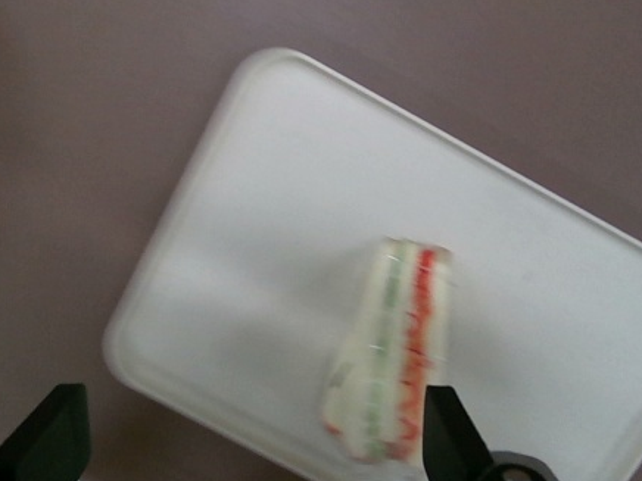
Input: what depth is pixel (x=577, y=102) at
Output: 381 mm
Input: Now find how far pixel (x=452, y=289) is from pixel (x=178, y=215).
Output: 199 mm
Input: What's the depth to pixel (x=81, y=56)?
Output: 378 mm
Input: What's the distance from my viewpoint to pixel (x=178, y=215)?
Output: 399 mm
Input: Is pixel (x=452, y=289) more distant from the camera than 190 mm?
Output: Yes
